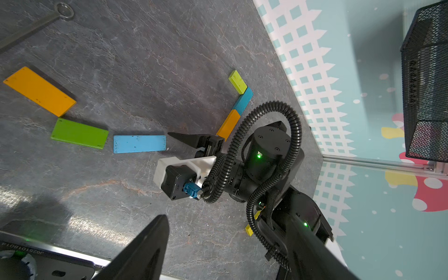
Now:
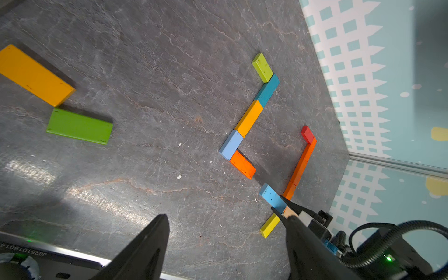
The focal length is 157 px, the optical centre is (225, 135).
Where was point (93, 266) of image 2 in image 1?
[87, 264]
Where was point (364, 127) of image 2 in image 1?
[331, 131]
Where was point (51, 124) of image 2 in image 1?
[55, 132]
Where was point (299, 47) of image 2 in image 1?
[268, 64]
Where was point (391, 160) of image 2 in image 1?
[356, 158]
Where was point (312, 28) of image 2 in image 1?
[278, 49]
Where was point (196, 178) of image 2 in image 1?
hidden
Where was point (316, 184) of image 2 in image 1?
[295, 185]
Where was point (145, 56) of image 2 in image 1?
[136, 74]
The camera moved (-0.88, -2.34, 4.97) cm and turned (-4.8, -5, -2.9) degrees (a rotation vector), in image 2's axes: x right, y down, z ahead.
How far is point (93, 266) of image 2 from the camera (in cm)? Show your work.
Same point in image 1: (87, 264)
Lens distortion: small, but non-square pixels can throw off triangulation
Estimated depth: about 23.8 cm
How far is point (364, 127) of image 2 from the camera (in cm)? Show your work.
Same point in image 1: (331, 131)
Lens distortion: small
Without the rotation = (331, 131) rotated by (4.8, 5, 2.9) degrees = (353, 123)
Disparity in x = 353 - 364 = -11 px
Pixels from centre = 353 - 225 = 128 px
Depth = (focal length * move right - pixels from centre * move ahead) / disparity = (157 * (-0.88) - 128 * 4.97) / (-11) = (-138.16 - 636.16) / (-11) = -774.32 / (-11) = 70.4 cm
